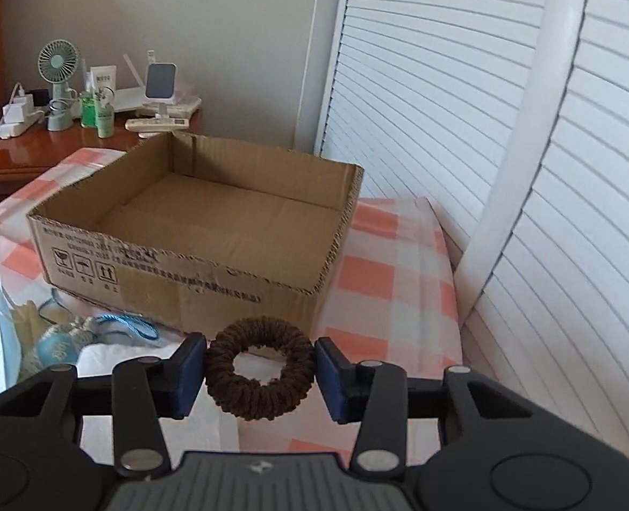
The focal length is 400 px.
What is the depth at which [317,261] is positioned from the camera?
0.39 m

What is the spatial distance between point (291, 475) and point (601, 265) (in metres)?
0.31

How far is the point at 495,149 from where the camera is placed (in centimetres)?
43.6

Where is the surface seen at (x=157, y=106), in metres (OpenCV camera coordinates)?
(-0.365, -0.357, 0.851)

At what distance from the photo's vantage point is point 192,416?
0.21 m

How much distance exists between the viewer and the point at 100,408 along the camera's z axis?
0.09 metres

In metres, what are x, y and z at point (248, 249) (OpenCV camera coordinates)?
(-0.066, -0.006, 0.394)

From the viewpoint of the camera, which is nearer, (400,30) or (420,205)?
(420,205)

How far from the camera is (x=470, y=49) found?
0.46 metres

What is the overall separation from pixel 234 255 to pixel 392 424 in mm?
321

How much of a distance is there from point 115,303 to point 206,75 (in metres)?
0.86

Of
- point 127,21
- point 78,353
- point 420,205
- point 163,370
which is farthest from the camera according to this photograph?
point 127,21

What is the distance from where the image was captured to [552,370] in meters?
0.31

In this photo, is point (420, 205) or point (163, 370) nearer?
point (163, 370)

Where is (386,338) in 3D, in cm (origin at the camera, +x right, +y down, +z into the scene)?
(6.4, 7.2, 34.3)

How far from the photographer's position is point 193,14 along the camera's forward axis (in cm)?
85.7

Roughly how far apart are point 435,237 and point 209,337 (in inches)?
12.83

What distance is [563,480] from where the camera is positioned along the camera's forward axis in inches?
2.03

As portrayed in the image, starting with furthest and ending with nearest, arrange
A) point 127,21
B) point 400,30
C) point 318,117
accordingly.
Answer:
point 318,117, point 127,21, point 400,30

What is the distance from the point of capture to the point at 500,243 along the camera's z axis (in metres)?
0.38

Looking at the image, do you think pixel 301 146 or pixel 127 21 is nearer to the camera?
pixel 127 21

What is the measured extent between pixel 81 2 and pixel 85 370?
98.9 centimetres

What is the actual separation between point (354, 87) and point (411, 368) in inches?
28.59
